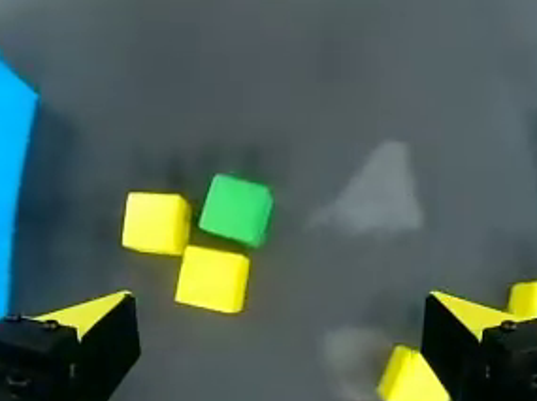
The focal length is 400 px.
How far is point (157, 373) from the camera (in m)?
0.198
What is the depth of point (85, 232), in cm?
22.6
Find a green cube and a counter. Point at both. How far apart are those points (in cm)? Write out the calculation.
Green cube: pixel (238, 211), depth: about 20.0 cm
Counter: pixel (341, 63), depth: about 25.9 cm
Gap across the image: about 10.9 cm
Depth gap = 25.9 - 20.0 = 5.9 cm
Straight-line distance = sqrt(gap across the image^2 + depth gap^2) = sqrt(10.9^2 + 5.9^2) = 12.4 cm
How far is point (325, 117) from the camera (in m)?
0.247
